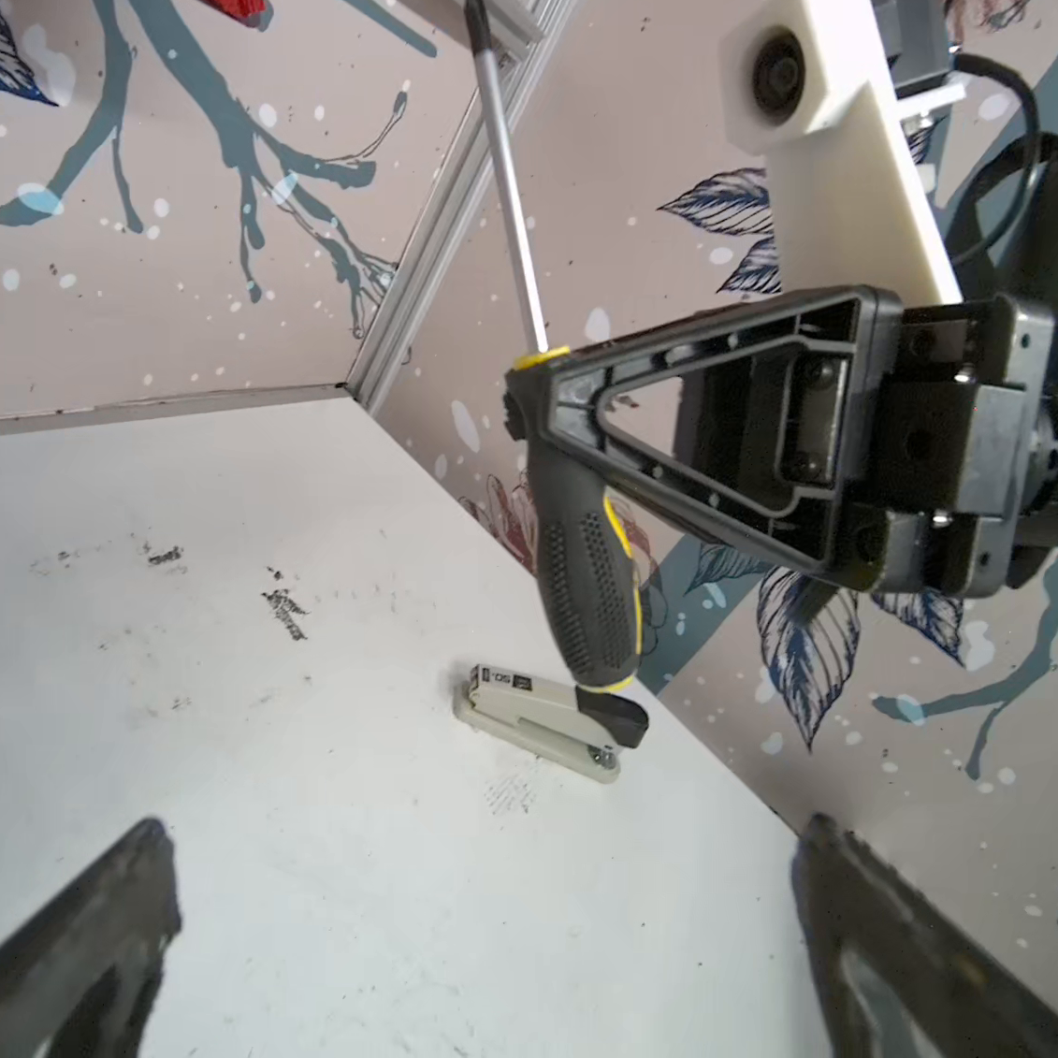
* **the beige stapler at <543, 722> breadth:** 0.056 metres
